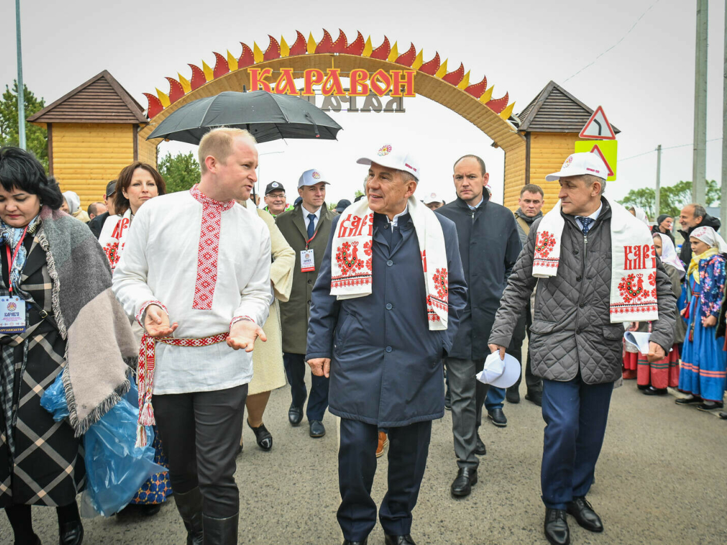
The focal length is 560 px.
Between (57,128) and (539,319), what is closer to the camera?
(539,319)

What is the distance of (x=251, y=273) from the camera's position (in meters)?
2.75

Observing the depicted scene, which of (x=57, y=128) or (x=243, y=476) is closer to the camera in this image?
(x=243, y=476)

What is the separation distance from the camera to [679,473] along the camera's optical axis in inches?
162

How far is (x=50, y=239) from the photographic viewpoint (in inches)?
109

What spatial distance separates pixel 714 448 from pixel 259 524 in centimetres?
380

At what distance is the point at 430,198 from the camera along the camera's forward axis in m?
10.5

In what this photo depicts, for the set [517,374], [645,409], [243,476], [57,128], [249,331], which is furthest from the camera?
[57,128]

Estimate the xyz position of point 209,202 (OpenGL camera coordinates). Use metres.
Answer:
(-0.74, 0.33, -2.66)

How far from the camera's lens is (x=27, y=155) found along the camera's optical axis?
9.21 ft

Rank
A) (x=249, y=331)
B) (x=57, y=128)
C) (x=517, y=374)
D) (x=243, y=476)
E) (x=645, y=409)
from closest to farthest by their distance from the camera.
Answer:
1. (x=249, y=331)
2. (x=517, y=374)
3. (x=243, y=476)
4. (x=645, y=409)
5. (x=57, y=128)

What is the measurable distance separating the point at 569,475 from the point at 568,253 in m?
1.30

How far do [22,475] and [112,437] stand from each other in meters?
0.43

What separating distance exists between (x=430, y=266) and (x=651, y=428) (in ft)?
11.9

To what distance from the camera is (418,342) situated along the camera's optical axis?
2.83 metres

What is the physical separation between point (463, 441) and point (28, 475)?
2.65 metres

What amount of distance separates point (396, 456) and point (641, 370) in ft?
15.6

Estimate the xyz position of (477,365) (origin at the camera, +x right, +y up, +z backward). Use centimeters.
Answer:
(90, -74, -440)

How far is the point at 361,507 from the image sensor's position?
2854mm

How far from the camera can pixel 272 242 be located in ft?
14.5

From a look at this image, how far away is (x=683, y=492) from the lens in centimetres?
378

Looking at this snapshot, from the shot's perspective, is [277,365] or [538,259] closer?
[538,259]

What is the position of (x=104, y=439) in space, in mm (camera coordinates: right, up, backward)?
(-1375, -889, -2937)
